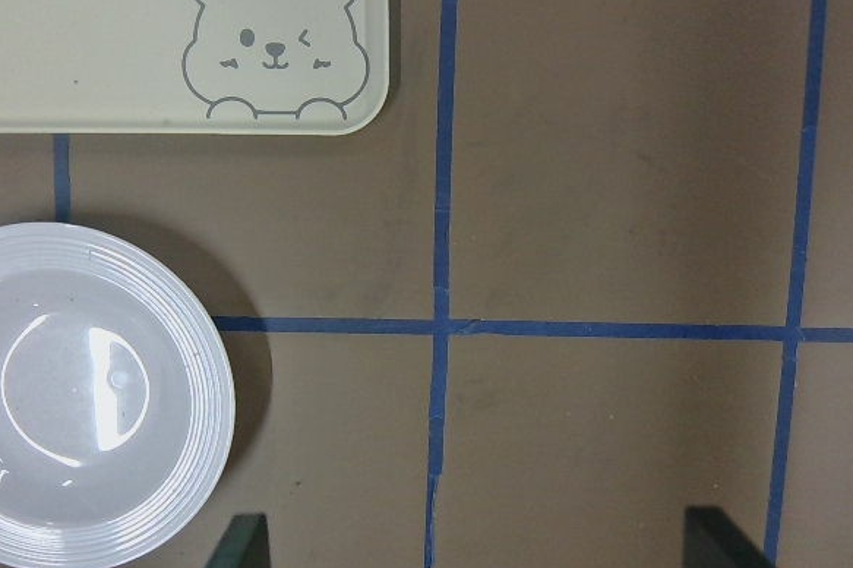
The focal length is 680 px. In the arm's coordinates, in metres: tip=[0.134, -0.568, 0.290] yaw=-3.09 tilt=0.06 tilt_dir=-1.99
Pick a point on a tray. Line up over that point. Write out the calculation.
Tray: pixel (91, 30)
Spot straight below the gripper: (429, 341)
Error right in the picture: about -0.206 m
Error up in the picture: about 0.203 m
Picture right, in the arm's axes = (cos(yaw), sin(yaw)) = (cos(-3.09), sin(-3.09)) = (-0.999, -0.052)
Picture up, in the arm's axes = (-sin(yaw), cos(yaw)) = (0.052, -0.999)
Move = error right * picture right + error up * picture up = -0.206 * (-0.999, -0.052) + 0.203 * (0.052, -0.999) = (0.216, -0.192) m
Goal = tip + move = (0.134, -0.568) + (0.216, -0.192) = (0.350, -0.760) m
Distance to move = sqrt(0.216^2 + (-0.192)^2) = 0.289 m
Lined up before the move (within 0.02 m)? 0.289 >= 0.02, so no
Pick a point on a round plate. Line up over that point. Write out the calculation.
Round plate: pixel (91, 382)
Spot straight below the gripper: (429, 341)
Error right in the picture: about -0.222 m
Error up in the picture: about -0.021 m
Picture right, in the arm's axes = (cos(yaw), sin(yaw)) = (cos(-3.09), sin(-3.09)) = (-0.999, -0.052)
Picture up, in the arm's axes = (-sin(yaw), cos(yaw)) = (0.052, -0.999)
Move = error right * picture right + error up * picture up = -0.222 * (-0.999, -0.052) + (-0.021) * (0.052, -0.999) = (0.221, 0.033) m
Goal = tip + move = (0.134, -0.568) + (0.221, 0.033) = (0.355, -0.535) m
Distance to move = sqrt(0.221^2 + 0.033^2) = 0.223 m
Lined up before the move (within 0.02 m)? 0.223 >= 0.02, so no
